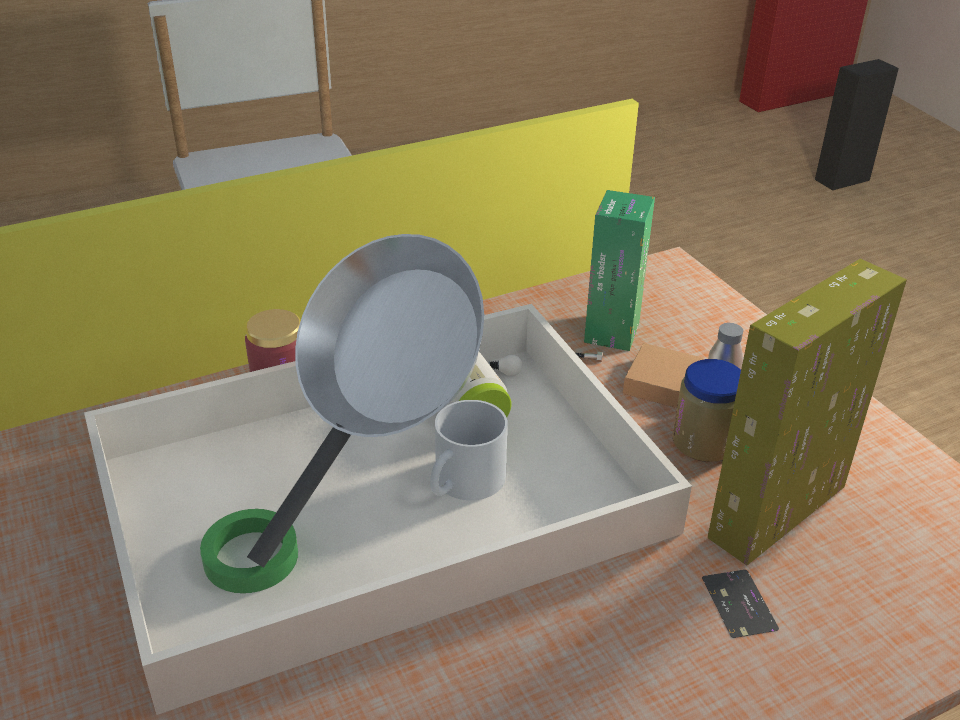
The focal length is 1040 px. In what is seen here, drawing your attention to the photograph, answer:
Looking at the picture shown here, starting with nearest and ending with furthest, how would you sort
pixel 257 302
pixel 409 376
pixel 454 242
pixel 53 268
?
1. pixel 409 376
2. pixel 53 268
3. pixel 257 302
4. pixel 454 242

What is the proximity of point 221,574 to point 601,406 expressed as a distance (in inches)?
19.61

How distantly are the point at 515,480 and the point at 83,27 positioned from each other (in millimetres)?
2600

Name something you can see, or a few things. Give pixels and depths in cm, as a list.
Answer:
- box (802, 406): 106.3 cm
- pan (381, 351): 121.0 cm

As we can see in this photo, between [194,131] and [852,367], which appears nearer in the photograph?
[852,367]

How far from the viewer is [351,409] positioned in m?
1.197

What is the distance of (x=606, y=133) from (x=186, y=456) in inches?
34.99

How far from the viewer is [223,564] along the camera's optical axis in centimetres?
112.7

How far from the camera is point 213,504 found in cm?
123.3

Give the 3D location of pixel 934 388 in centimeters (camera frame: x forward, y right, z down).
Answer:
(268.9, 117.0, 7.3)

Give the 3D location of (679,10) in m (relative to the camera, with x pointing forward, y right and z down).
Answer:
(3.958, 0.756, -1.324)

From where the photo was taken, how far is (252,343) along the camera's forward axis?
1333 millimetres

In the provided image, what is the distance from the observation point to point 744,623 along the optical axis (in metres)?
1.104

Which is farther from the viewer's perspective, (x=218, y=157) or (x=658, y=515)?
(x=218, y=157)

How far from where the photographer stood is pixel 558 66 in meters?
3.903

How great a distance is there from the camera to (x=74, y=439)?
4.357 ft

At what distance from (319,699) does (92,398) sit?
0.749 metres

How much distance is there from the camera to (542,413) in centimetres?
137.6
